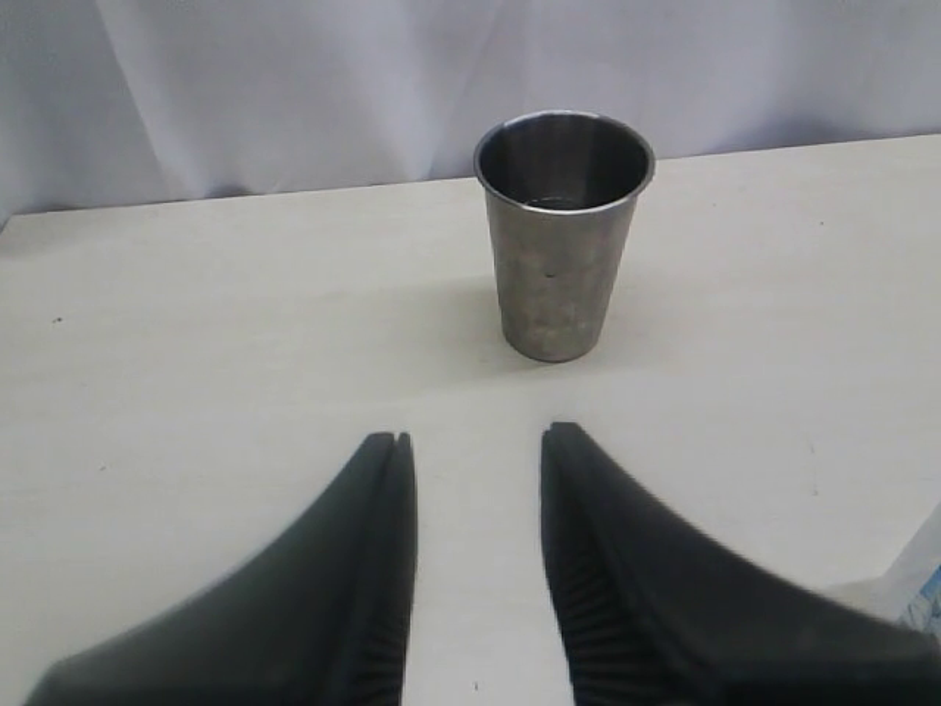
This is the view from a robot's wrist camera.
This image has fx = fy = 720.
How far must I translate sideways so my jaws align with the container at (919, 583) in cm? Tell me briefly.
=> 17.4 centimetres to the right.
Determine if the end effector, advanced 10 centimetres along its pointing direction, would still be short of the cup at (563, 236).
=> Yes
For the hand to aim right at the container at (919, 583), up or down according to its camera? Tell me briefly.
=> Needs to go down.
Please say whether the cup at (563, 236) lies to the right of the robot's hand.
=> Yes
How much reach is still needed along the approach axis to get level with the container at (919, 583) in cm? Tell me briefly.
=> About 12.9 centimetres.
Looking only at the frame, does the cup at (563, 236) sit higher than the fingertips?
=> Yes.
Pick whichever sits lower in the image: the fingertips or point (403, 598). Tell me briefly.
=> In the image, point (403, 598) appears lower than the fingertips.
